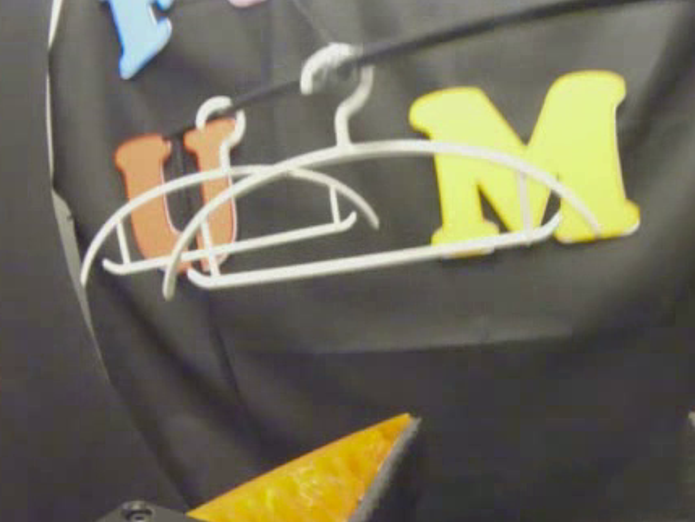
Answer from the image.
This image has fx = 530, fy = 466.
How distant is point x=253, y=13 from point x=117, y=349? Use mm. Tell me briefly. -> Going straight from point x=117, y=349 to point x=253, y=13 covers 804mm.
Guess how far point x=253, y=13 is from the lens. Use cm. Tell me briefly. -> The camera is separated from point x=253, y=13 by 85.4cm.
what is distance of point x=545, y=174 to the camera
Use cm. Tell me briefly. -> The estimated depth of point x=545, y=174 from the camera is 73.6cm.
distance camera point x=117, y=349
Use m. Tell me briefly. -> The estimated depth of point x=117, y=349 from the camera is 1.061m.
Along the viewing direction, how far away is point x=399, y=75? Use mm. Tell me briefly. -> Point x=399, y=75 is at a depth of 795mm.
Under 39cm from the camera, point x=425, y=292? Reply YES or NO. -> NO
